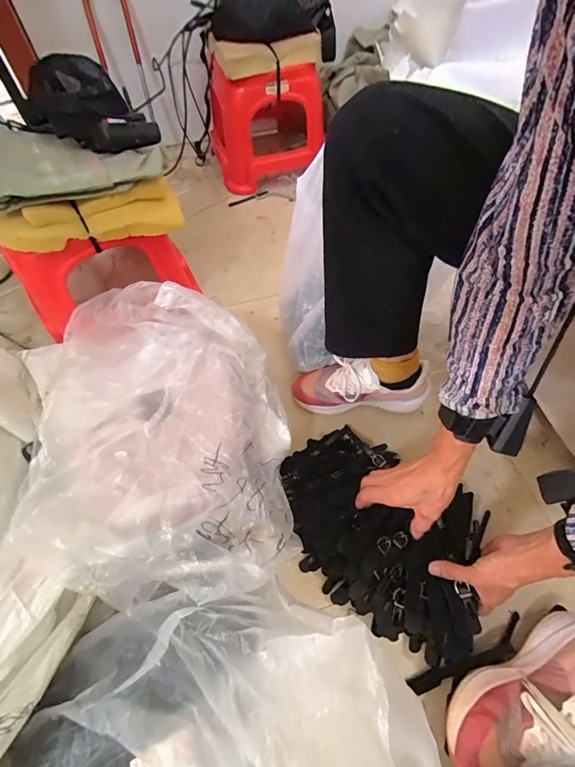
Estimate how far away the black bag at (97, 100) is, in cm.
56.4
